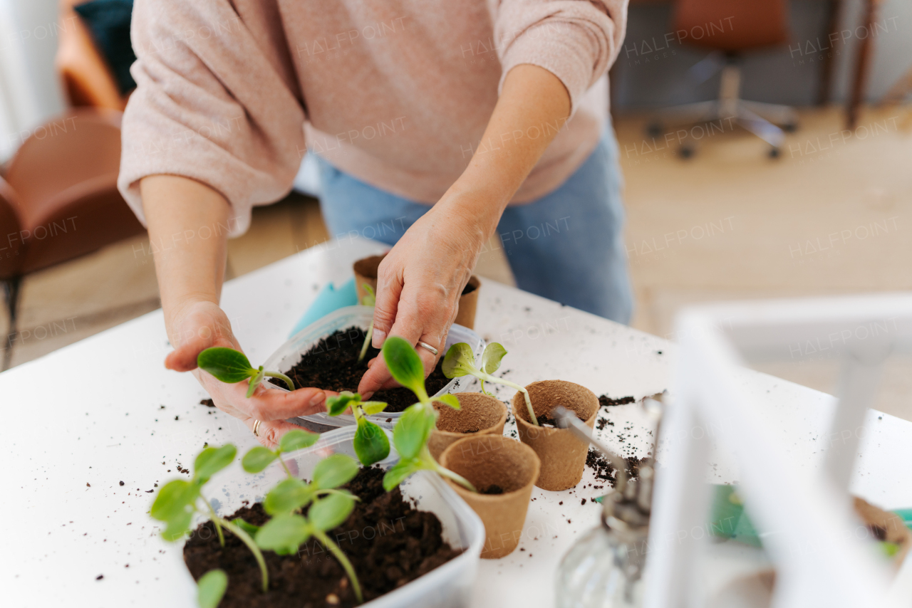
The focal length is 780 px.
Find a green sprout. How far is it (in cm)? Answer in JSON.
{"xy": [415, 418], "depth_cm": 45.1}
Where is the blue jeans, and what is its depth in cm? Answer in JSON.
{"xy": [527, 233], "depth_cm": 89.6}
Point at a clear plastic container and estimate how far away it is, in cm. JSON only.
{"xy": [363, 322], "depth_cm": 68.5}
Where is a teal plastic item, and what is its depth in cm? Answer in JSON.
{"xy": [328, 303], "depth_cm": 73.3}
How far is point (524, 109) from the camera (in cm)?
62.9
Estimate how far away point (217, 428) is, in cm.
62.7
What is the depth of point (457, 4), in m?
0.715
